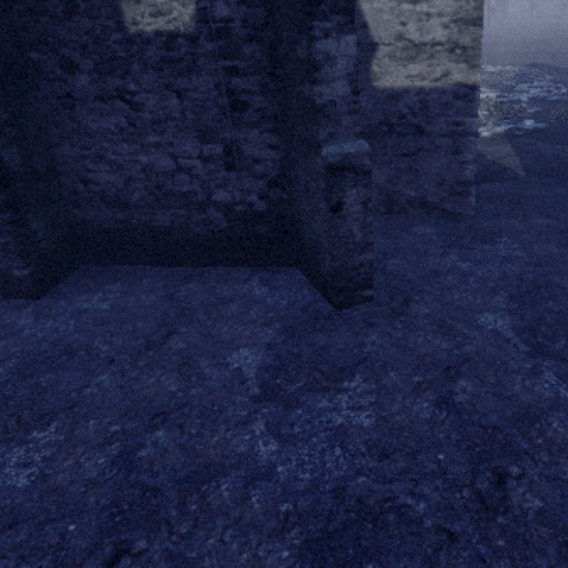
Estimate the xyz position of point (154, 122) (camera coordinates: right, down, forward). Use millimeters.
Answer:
(-1872, -2457, 8519)

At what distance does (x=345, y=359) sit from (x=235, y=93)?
4.18 metres

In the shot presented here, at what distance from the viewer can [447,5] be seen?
8.72 metres

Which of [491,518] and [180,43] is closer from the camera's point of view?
[491,518]

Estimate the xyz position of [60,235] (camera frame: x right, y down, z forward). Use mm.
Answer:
(-3533, -814, 9551)

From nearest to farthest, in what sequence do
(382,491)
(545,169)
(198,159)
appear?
1. (382,491)
2. (198,159)
3. (545,169)

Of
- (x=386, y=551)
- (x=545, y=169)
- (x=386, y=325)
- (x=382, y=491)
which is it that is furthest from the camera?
(x=545, y=169)

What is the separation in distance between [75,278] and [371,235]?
518cm

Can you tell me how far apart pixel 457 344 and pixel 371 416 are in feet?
5.56

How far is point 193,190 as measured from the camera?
8.91 m

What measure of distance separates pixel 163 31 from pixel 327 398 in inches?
219

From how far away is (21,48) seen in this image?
334 inches

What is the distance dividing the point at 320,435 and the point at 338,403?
510 mm

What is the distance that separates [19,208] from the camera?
28.5 ft

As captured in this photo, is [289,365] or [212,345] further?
[212,345]

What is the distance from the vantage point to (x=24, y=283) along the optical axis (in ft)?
29.6

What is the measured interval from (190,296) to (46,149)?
10.7ft

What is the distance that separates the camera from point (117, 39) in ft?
26.4

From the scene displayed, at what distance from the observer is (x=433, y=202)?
10.5 metres

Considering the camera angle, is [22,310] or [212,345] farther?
[22,310]

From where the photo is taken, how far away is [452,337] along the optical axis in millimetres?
6833

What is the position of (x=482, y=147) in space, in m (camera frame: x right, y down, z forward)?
(5.76, -3.93, 14.70)

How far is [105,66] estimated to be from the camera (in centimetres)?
829
